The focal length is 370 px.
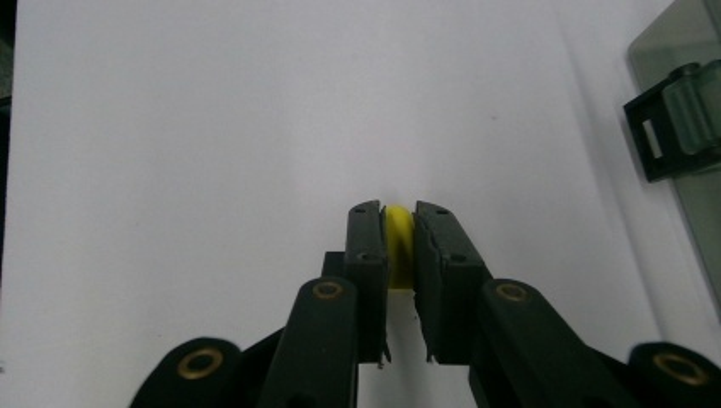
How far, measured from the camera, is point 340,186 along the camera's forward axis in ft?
0.42

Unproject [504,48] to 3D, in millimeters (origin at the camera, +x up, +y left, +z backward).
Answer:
(58, -54, -137)

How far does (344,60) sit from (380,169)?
4.5 cm

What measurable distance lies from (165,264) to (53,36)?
0.346ft

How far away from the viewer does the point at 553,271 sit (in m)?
0.12

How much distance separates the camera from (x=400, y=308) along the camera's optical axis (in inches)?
4.52

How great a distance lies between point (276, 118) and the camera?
5.26 inches

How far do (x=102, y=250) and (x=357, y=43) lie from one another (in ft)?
0.38

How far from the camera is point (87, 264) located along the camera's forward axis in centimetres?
12.4

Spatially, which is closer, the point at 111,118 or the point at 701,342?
the point at 701,342

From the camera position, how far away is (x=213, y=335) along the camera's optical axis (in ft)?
0.38

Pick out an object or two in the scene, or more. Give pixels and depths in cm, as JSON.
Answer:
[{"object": "latch", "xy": [672, 119], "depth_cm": 10.5}]

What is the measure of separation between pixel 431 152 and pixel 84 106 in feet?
0.42

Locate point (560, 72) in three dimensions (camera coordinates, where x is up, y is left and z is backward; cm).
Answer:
(4.8, -7.3, -13.4)

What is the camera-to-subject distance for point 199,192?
12.8 cm

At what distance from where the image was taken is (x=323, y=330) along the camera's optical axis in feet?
0.18
